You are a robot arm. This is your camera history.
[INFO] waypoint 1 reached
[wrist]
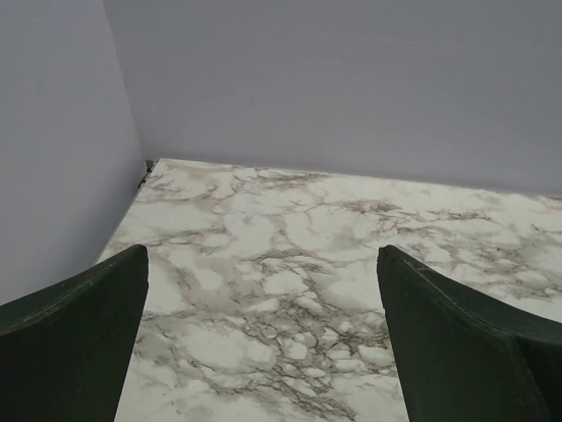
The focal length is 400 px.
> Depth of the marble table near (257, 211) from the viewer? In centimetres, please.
64.1
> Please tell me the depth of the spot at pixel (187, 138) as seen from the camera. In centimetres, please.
71.8
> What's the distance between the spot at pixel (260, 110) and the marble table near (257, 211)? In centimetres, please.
17.0
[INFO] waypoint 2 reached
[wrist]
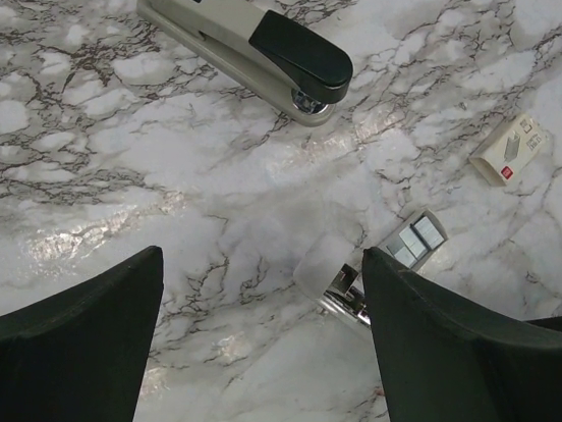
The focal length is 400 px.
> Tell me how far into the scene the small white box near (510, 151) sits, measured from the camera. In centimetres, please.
30.5
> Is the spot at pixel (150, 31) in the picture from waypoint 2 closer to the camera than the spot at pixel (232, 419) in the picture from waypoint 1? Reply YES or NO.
YES
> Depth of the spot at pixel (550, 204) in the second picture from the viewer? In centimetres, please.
33.0
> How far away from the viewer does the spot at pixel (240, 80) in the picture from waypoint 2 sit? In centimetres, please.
27.8
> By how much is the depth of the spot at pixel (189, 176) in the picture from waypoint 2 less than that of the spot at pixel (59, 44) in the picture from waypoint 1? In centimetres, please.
21.4
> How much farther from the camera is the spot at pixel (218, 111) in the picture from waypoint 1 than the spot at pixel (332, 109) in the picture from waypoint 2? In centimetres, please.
38.5
